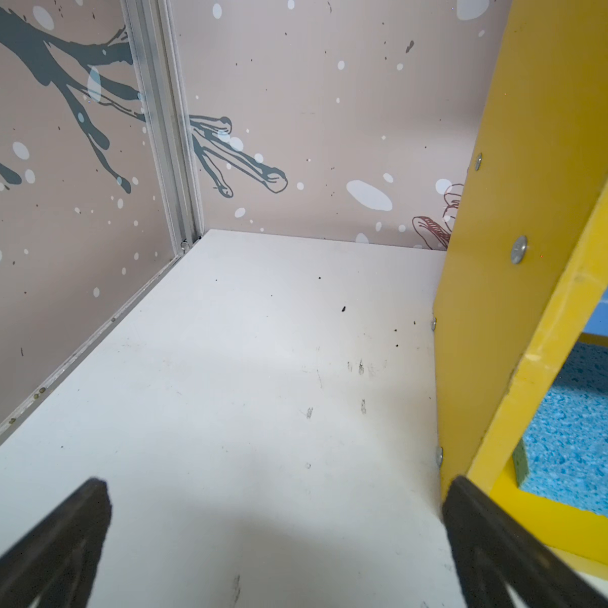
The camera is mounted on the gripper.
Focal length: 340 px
**Question:** how much distance between gripper fingers and the blue sponge
**Answer:** 19.6 centimeters

